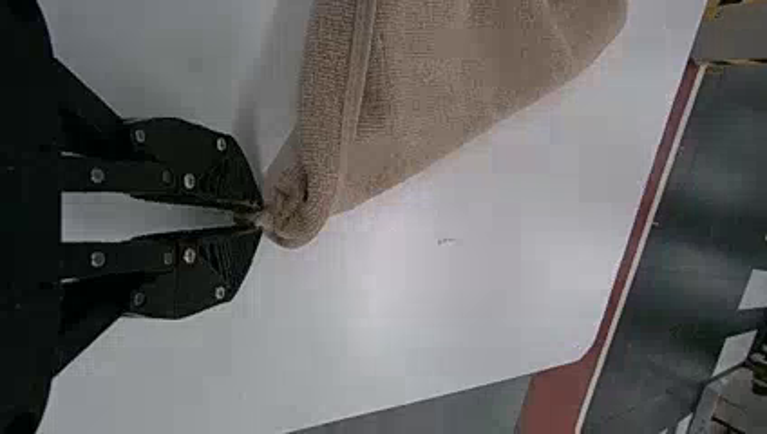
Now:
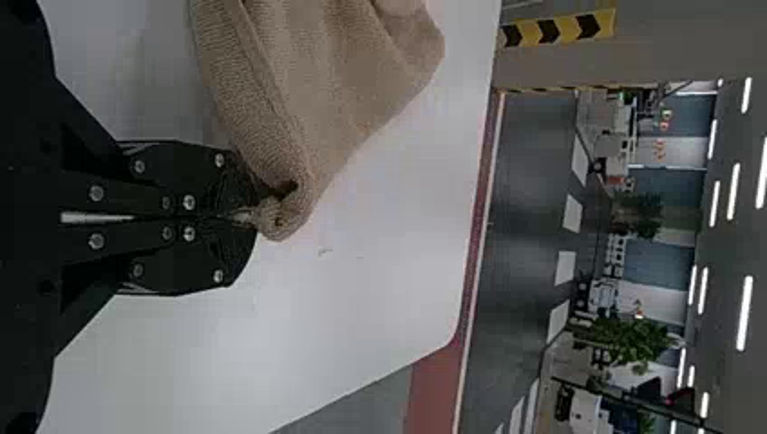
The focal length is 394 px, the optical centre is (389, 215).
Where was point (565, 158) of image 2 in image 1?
out of view
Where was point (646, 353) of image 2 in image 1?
out of view
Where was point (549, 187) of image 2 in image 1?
[752, 188]
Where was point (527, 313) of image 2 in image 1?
[692, 337]
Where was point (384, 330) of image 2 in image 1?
[504, 333]
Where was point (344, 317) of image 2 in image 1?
[460, 313]
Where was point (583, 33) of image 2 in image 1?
out of view
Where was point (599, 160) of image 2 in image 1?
out of view
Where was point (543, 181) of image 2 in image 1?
[744, 180]
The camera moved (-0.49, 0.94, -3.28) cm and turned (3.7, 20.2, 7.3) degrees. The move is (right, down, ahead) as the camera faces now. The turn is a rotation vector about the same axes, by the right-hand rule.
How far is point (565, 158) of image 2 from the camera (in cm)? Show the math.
In image 1: out of view, so can't triangulate
Depth ≈ 562.6 cm
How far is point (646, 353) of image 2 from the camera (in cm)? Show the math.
In image 1: out of view, so can't triangulate
Depth ≈ 736.9 cm
